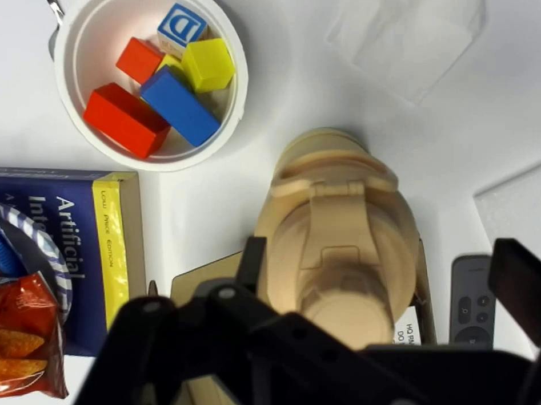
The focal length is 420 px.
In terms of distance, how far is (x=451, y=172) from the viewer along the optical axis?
15.50 inches

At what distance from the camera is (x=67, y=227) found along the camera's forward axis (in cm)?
39.8

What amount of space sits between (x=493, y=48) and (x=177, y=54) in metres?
0.274

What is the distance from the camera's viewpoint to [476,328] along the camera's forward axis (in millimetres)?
427

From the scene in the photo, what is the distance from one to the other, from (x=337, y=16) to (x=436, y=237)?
23.2 cm

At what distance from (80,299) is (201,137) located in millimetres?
204

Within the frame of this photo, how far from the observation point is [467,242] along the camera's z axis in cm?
41.1

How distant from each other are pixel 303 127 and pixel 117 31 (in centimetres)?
17.4

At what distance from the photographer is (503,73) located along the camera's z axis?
365 millimetres

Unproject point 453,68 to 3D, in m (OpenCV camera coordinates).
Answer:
(0.165, -0.121, 0.368)

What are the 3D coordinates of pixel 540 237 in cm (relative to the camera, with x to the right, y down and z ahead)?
(26.5, 3.4, 39.5)

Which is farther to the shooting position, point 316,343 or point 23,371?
point 23,371

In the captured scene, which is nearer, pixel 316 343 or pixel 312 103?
pixel 316 343

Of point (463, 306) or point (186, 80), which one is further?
point (463, 306)

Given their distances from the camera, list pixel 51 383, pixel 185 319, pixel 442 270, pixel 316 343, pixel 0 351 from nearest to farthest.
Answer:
pixel 316 343, pixel 185 319, pixel 0 351, pixel 51 383, pixel 442 270

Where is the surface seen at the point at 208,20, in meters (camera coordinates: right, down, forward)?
(-0.049, -0.145, 0.337)

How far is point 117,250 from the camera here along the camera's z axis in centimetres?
40.0

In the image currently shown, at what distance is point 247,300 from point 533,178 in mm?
375

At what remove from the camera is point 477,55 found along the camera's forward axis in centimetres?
36.3

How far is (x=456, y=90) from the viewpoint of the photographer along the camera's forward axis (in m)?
0.373

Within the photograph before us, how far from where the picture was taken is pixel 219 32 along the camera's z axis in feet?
1.105

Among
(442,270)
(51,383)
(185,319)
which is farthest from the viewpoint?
(442,270)

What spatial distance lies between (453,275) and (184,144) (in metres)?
0.294
